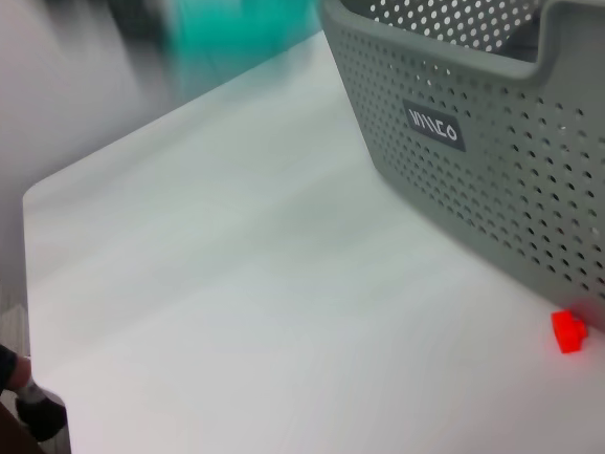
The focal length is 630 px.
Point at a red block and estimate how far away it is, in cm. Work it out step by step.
Location: (568, 331)
Opposite edges: (565, 311), (576, 351)
Apparent size = √((576 - 565)² + (351 - 311)²) = 41 px
Real size ≈ 2.1 cm
Distance from the camera = focal length × real size / apparent size = 630 × 2.1 / 41 = 32.3 cm
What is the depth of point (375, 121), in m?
0.448
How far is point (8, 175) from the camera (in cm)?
82.7
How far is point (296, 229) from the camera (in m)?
0.517
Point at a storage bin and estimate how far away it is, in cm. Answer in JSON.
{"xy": [479, 88], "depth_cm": 29.6}
